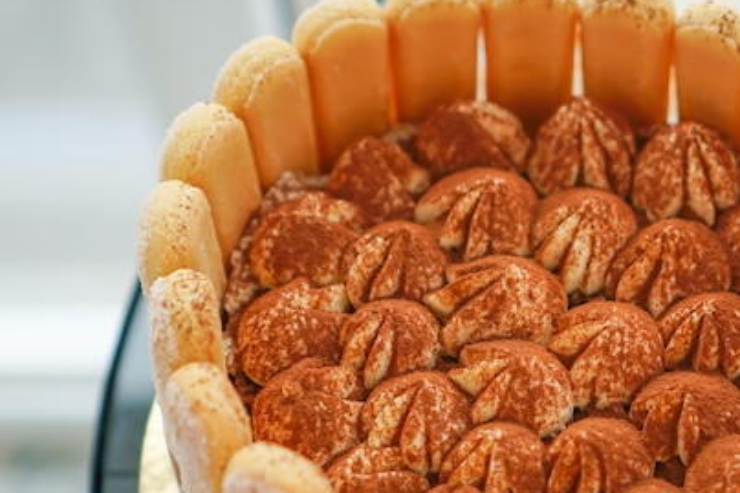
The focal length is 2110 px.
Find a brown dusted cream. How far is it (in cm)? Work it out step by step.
Pixel: (497, 303)
Edge pixels: (431, 308), (565, 294)
Size in the image = √((565 - 431)² + (308 - 294)²) = 135 px
Real size ≈ 3.7 cm
Depth = focal length · real size / size in the image = 2110 · 3.7 / 135 = 57.8 cm
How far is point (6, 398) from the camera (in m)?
0.751
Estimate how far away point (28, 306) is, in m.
0.768
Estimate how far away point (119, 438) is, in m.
0.650
